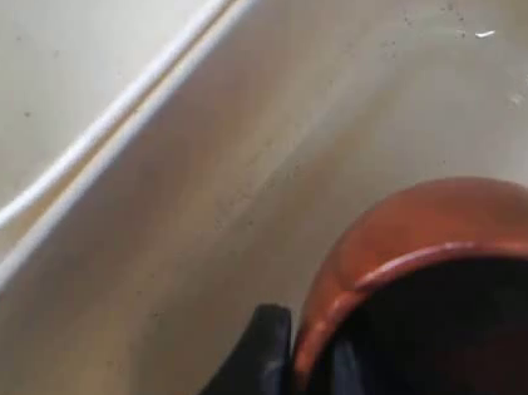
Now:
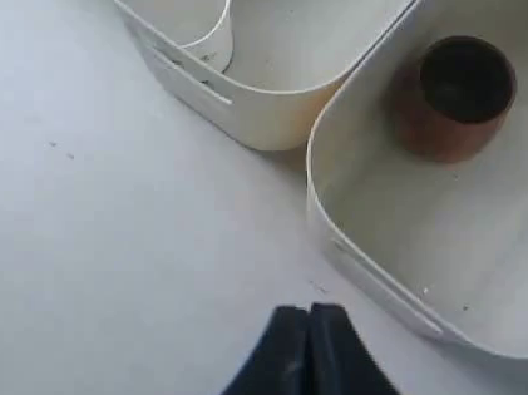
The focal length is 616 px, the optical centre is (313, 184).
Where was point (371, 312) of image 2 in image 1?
out of view
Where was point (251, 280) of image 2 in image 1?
out of view
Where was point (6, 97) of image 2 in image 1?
out of view
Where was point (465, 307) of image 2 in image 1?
out of view
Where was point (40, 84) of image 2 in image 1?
out of view
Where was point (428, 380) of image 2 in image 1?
out of view
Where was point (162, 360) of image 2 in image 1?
out of view
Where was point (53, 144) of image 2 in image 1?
out of view
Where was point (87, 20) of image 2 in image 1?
out of view
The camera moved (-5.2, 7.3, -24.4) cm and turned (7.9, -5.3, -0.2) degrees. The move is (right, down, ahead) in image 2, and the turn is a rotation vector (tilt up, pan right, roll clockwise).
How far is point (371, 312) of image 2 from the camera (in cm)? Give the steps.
Match in image 1: out of view, so can't triangulate
Depth: about 44.6 cm
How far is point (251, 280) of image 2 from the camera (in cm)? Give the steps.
Match in image 1: out of view, so can't triangulate
Depth: about 44.5 cm
